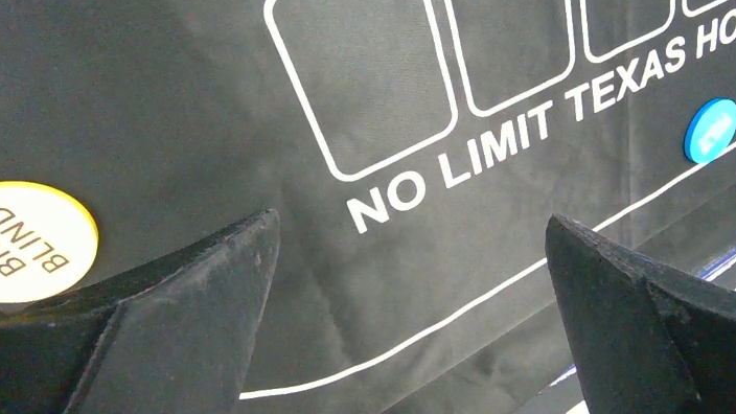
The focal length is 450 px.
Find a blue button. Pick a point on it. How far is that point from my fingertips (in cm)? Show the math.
Where the fingertips would meet: pixel (409, 221), depth ~ 14.9 cm
Blue button: pixel (716, 120), depth ~ 33.0 cm
Forward = object depth - fingertip depth = 33.0 - 14.9 = 18.1 cm
Right of the fingertips ~ 22.3 cm
Down from the fingertips ~ -5.2 cm
Total distance = sqrt(forward**2 + right**2 + down**2) = sqrt(18.1**2 + 22.3**2 + (-5.2)**2) = 29.2 cm
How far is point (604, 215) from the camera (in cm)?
32.3
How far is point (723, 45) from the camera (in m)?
0.307
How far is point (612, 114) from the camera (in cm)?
28.5
